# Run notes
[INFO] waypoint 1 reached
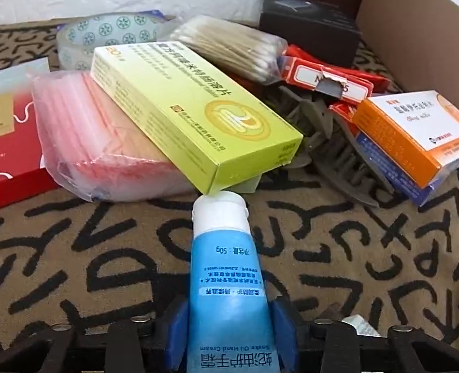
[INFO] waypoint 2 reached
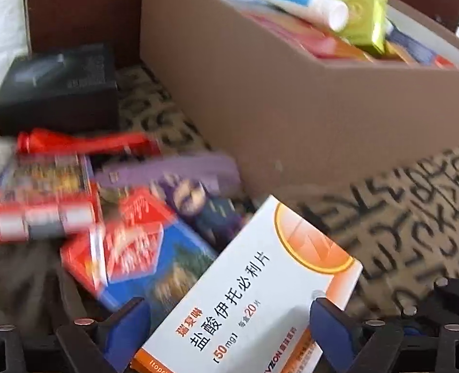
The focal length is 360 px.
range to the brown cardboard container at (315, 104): 18.1 cm
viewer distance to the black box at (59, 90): 24.2 cm
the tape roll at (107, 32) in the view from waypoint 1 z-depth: 28.1 cm
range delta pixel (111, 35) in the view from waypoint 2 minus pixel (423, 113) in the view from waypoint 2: 9.6 cm
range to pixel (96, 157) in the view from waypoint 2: 24.0 cm
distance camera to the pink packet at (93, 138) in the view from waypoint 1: 16.9 cm
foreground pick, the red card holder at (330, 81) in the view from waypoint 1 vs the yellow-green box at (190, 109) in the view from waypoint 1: the yellow-green box
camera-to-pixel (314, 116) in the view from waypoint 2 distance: 18.8 cm
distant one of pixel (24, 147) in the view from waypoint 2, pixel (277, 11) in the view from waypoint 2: pixel (277, 11) in the view from waypoint 2
